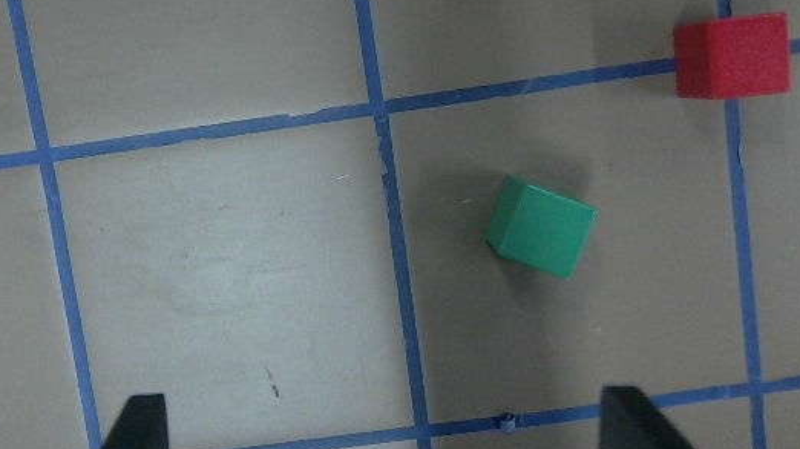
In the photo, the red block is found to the right of the gripper.
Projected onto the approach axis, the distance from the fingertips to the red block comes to 11.5 inches.
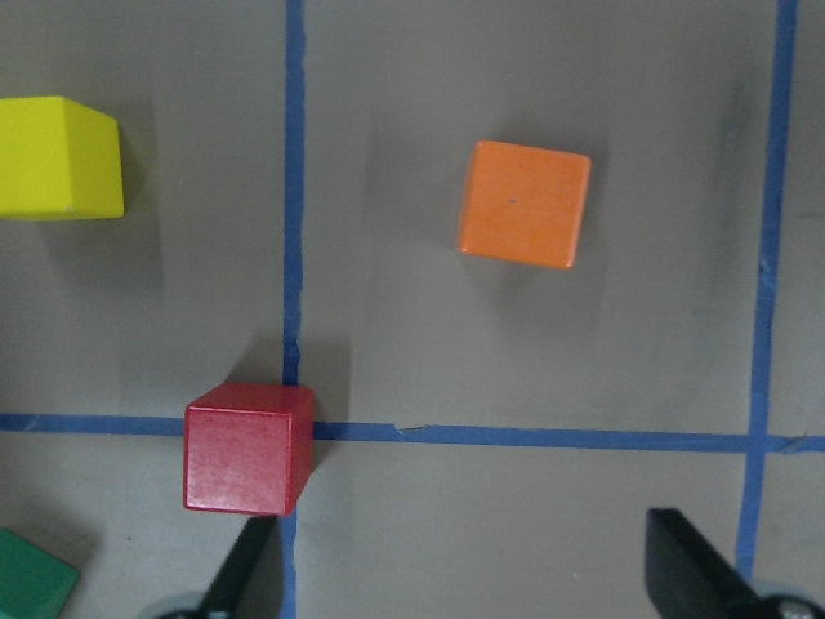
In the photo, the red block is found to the left of the gripper.
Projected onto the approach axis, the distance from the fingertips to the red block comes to 4.2 inches.
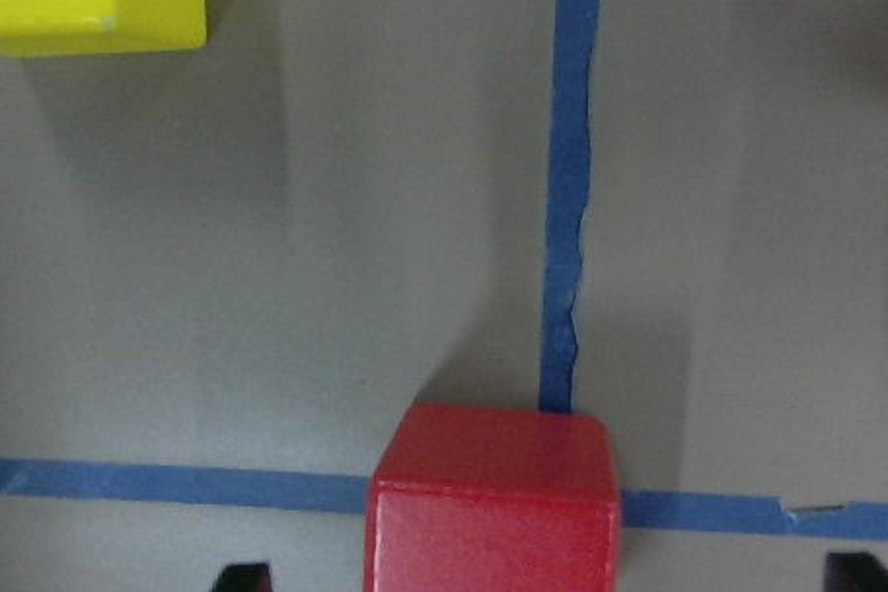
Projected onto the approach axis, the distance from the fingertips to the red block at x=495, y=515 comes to 0.6 inches.
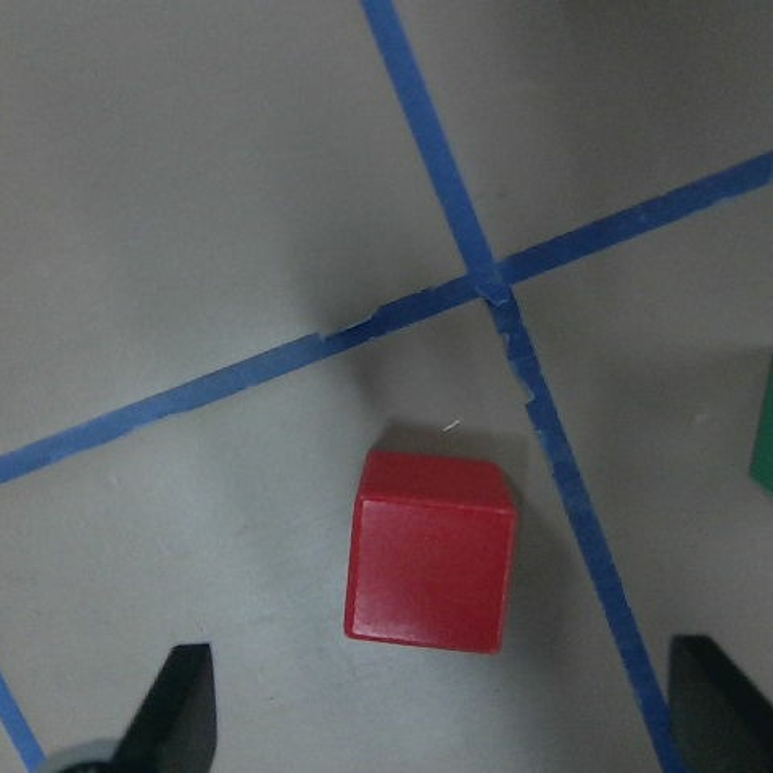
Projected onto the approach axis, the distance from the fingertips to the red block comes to 2.6 inches.
